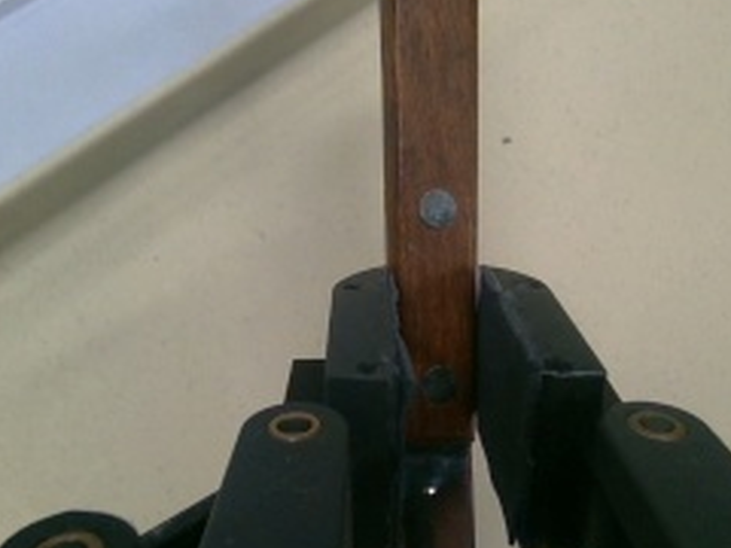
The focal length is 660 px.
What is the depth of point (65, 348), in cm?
13.1
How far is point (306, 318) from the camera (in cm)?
14.0
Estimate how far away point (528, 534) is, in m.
0.081
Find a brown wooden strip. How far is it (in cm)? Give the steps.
Location: (424, 147)
Edge pixels: (385, 199), (476, 199)
Apparent span = 476 - 385 = 91 px
Actual span: about 1.3 cm
Depth = focal length * actual span / apparent span = 660 * 1.3 / 91 = 9.4 cm
